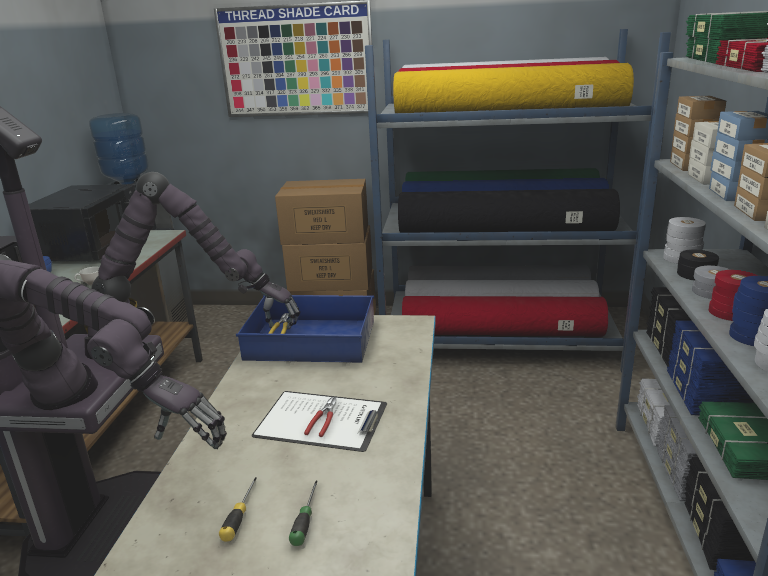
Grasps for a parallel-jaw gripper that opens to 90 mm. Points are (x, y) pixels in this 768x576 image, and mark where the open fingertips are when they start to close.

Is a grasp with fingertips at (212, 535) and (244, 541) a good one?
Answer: Yes

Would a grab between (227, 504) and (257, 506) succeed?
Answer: No

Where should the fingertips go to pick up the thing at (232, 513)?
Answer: [[216, 529], [248, 530]]

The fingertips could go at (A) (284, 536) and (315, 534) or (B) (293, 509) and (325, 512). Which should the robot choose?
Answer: A

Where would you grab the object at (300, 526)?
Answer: [[284, 529], [319, 532]]

